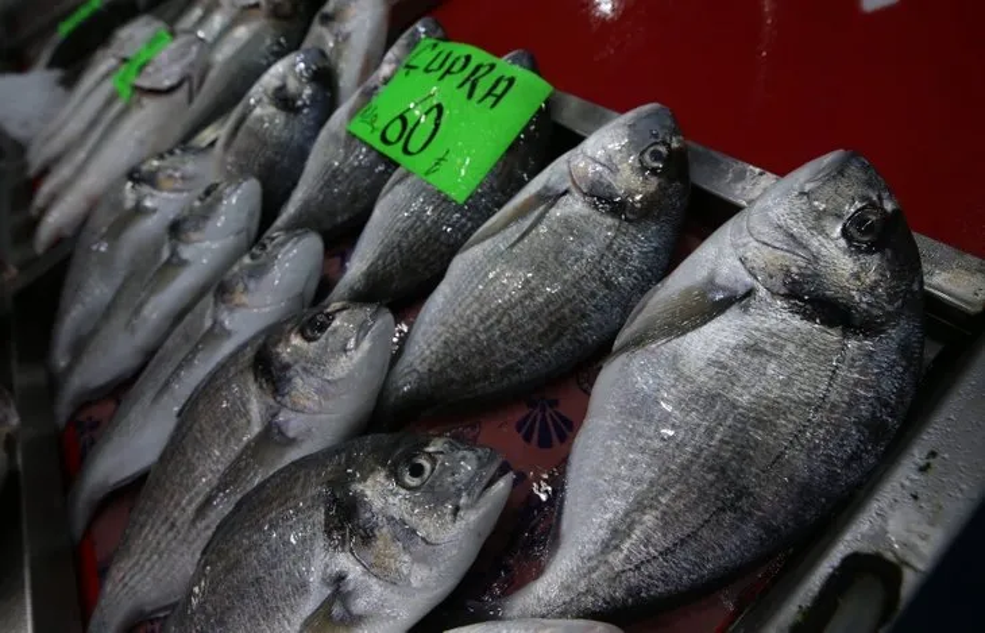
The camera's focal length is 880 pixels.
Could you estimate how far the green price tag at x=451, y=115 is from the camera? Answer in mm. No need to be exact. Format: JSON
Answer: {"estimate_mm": 493}
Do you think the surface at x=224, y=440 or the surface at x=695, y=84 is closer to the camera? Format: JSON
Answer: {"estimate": "surface at x=224, y=440"}
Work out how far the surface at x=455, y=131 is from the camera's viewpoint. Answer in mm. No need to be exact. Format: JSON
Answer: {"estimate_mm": 488}
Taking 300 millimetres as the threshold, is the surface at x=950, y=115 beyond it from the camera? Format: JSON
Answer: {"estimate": true}
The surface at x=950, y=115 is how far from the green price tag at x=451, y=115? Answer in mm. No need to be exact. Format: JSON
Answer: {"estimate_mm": 260}
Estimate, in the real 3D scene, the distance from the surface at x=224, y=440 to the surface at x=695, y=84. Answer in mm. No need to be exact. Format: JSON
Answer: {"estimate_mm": 329}
